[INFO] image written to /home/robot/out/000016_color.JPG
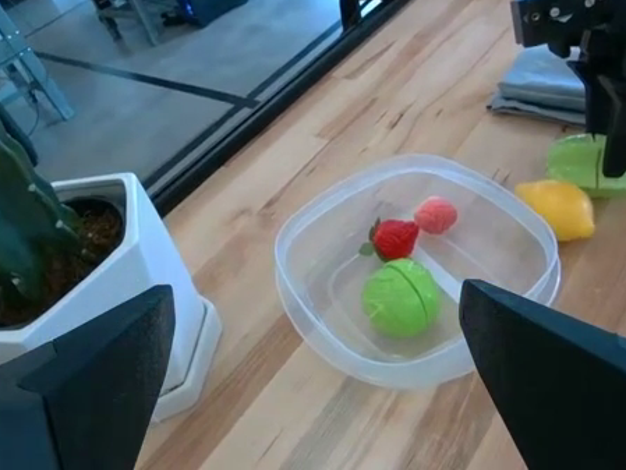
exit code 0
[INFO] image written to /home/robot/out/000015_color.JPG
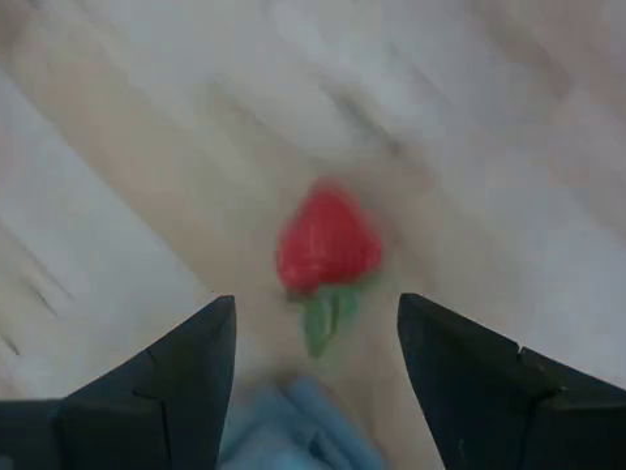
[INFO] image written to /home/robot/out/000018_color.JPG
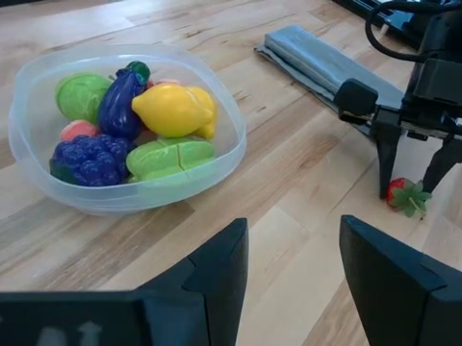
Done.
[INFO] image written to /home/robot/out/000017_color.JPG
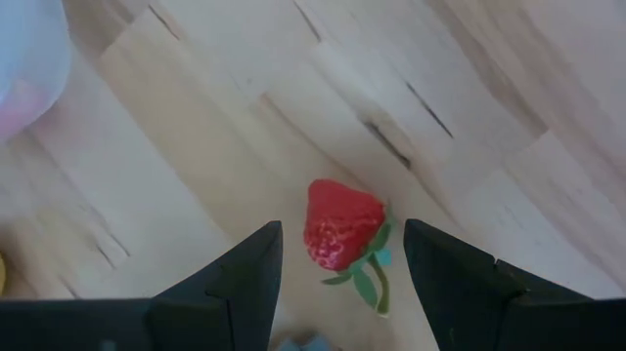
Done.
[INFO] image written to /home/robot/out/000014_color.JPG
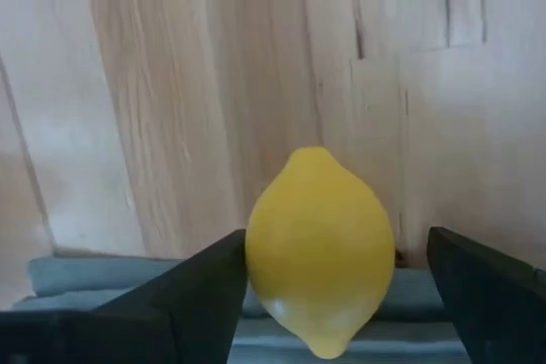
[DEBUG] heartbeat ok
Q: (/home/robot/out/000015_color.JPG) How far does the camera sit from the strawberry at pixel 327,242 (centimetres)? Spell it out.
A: twelve centimetres
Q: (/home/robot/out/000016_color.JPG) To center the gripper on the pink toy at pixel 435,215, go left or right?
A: right
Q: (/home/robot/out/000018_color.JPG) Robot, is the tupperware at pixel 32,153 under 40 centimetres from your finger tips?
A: yes
